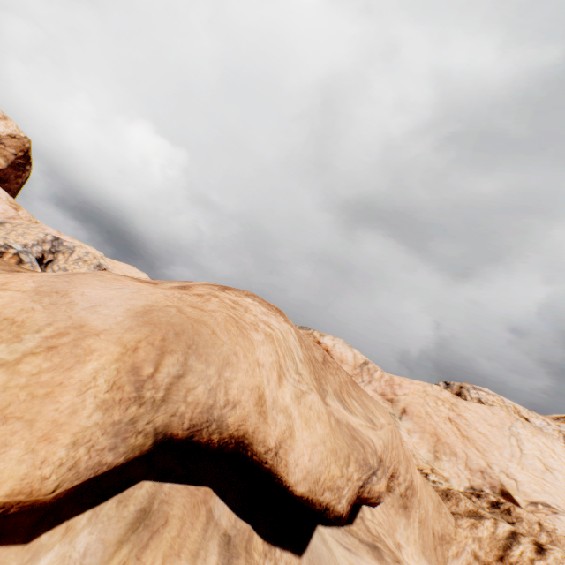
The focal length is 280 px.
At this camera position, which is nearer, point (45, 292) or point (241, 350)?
point (45, 292)

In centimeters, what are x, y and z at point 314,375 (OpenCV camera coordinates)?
(68, 197, 598)

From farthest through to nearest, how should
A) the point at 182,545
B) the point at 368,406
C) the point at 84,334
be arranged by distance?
the point at 368,406, the point at 182,545, the point at 84,334

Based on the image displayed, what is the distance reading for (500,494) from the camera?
1727cm

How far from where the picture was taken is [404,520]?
7762 mm

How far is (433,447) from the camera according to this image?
844 inches

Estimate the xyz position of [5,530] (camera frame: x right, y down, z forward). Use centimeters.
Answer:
(-259, 232, 264)

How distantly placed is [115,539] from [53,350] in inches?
84.1

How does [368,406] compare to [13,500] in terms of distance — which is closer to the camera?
[13,500]

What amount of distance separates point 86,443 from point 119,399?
0.43 meters

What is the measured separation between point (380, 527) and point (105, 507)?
6417mm

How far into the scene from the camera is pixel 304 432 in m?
4.46

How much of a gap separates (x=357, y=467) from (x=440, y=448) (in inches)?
843

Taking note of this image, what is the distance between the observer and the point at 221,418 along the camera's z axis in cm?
365

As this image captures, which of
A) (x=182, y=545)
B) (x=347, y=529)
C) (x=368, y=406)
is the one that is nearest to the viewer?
(x=182, y=545)

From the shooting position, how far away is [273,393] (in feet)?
14.4

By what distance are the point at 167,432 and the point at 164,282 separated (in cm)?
309

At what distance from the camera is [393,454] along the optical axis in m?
7.22

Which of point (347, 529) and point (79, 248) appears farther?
point (79, 248)

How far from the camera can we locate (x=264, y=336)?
4781mm

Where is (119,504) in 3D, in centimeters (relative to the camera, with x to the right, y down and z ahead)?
(-191, 260, 331)

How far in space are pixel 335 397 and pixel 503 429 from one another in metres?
23.7

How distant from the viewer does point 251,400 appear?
4.04 metres
